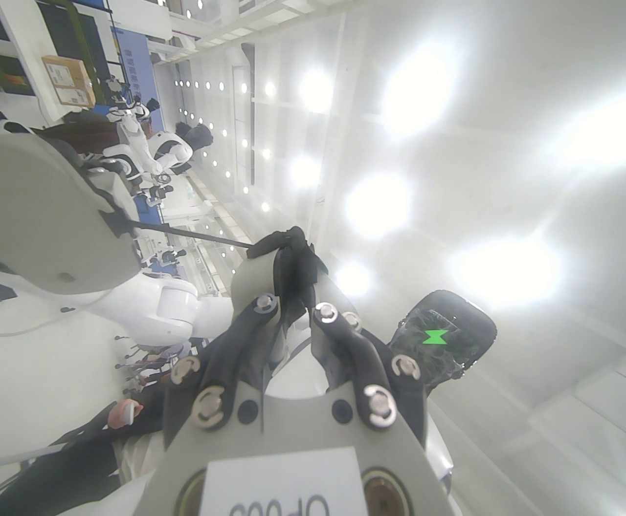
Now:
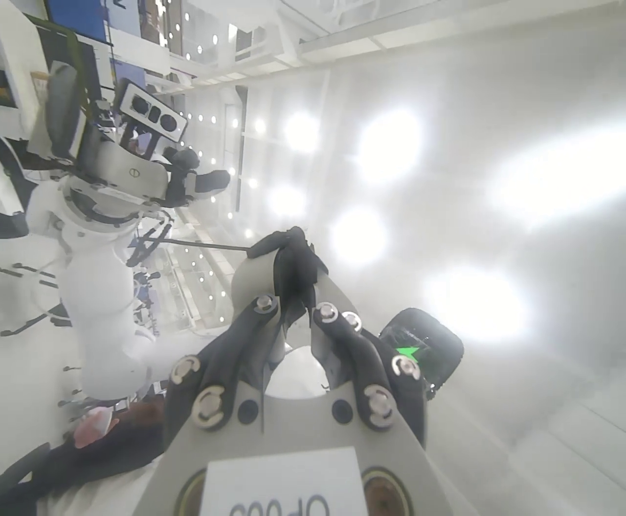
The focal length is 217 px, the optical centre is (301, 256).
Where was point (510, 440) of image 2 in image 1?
[532, 403]
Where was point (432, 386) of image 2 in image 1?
[462, 367]
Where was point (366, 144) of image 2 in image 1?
[388, 100]
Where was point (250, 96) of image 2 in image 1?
[258, 54]
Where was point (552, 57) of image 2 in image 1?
out of view
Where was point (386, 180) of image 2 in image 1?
[411, 140]
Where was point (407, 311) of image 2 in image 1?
[435, 293]
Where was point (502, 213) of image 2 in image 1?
[546, 171]
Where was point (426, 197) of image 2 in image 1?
[456, 157]
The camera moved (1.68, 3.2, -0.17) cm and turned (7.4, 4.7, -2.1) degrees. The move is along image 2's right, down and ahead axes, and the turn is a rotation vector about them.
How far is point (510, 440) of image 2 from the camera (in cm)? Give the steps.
Match in image 1: (532, 403)
Lens distortion: small
Without the rotation = (532, 403) rotated by (-7.4, -4.7, 2.1) degrees = (511, 442)
Parallax in y = 442 - 440 = 2 px, too small to triangulate
Depth by eye ~ 350.3 cm
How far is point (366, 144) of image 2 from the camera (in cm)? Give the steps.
Match in image 1: (388, 100)
Lens distortion: small
Without the rotation = (388, 100) rotated by (-7.4, -4.7, 2.1) degrees = (367, 145)
Parallax in x = 367 - 366 = 1 px, too small to triangulate
Depth by eye ~ 444.1 cm
